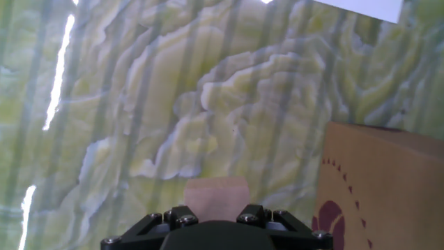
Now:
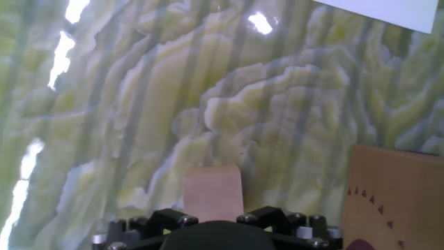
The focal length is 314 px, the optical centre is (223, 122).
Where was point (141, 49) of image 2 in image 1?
[145, 40]
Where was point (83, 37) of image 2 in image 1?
[94, 30]
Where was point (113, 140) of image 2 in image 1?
[124, 119]
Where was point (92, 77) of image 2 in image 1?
[103, 66]
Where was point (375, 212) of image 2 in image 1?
[341, 179]
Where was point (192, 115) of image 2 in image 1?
[190, 98]
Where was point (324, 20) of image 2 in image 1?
[304, 12]
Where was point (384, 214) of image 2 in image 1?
[347, 180]
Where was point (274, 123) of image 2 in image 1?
[261, 103]
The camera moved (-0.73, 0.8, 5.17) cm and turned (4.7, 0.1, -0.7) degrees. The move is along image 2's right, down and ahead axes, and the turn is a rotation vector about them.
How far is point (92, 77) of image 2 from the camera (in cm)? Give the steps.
Match in image 1: (103, 66)
Lens distortion: small
Corrected for the turn = (103, 66) rotated by (-4.7, -0.1, 0.7) degrees = (104, 91)
Disparity in y = 91 - 77 = 14 px
Pixels from centre = 91 - 122 = -31 px
Depth = (focal length * move down - pixels from centre * move ahead) / disparity = (314 * 0.8 - (-31) * 5.17) / 14 = (251.2 - (-160.27)) / 14 = 411.47 / 14 = 29.4 cm
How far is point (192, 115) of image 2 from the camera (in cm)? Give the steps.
Match in image 1: (190, 98)
Lens distortion: small
Corrected for the turn = (190, 98) rotated by (-4.7, -0.1, 0.7) degrees = (190, 123)
Disparity in y = 123 - 115 = 8 px, too small to triangulate
Depth by eye: about 30.1 cm
